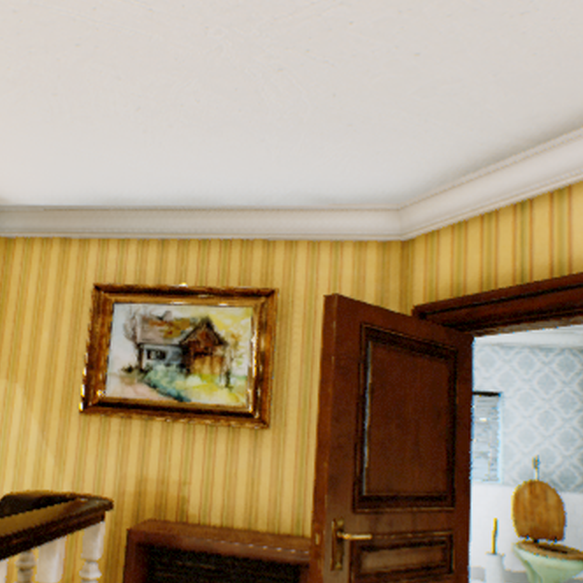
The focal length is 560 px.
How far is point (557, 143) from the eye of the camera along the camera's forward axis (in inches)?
129

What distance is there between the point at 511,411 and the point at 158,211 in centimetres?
557

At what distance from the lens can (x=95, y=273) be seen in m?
4.21

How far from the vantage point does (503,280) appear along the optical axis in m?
3.49

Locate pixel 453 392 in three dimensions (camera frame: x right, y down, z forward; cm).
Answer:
(91, 60, 342)

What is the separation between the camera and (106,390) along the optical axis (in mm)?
3949

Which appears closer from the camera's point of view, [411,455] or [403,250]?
[411,455]

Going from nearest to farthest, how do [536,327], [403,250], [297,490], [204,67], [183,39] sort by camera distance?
[183,39] < [204,67] < [536,327] < [297,490] < [403,250]

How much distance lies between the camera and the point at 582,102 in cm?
302

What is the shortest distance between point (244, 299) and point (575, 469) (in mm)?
5538

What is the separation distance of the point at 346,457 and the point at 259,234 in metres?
1.98

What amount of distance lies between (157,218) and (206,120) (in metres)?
1.28

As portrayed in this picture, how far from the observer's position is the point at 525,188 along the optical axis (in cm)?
346

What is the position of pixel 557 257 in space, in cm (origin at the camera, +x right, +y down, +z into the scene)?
(135, -15, 327)

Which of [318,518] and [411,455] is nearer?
[318,518]

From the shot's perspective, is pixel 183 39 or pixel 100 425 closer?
pixel 183 39

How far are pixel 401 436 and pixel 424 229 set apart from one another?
155 cm

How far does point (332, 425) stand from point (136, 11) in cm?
198

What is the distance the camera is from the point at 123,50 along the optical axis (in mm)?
2573

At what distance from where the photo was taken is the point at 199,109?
9.95 feet

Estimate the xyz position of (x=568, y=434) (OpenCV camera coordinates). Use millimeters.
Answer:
(3385, 1847, 7582)

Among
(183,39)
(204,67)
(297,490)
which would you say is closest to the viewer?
(183,39)

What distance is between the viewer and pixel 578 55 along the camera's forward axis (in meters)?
2.69
